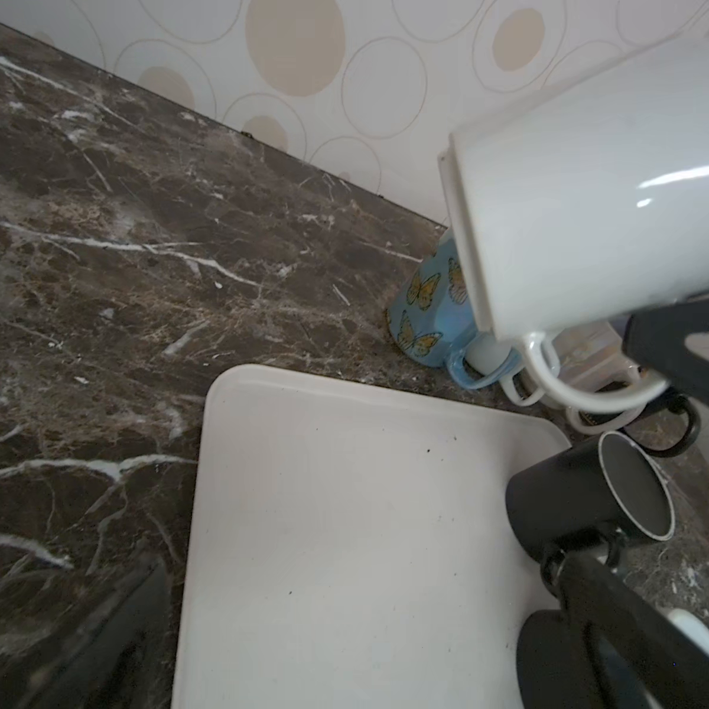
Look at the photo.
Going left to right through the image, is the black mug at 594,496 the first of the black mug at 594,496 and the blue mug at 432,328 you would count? no
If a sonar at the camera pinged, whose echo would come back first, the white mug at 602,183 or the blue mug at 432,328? the white mug
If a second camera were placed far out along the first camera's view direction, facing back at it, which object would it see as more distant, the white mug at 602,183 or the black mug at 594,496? the white mug
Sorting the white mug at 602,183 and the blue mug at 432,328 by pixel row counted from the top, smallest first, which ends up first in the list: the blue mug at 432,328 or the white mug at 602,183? the white mug
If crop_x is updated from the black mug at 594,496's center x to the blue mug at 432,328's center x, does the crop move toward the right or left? left
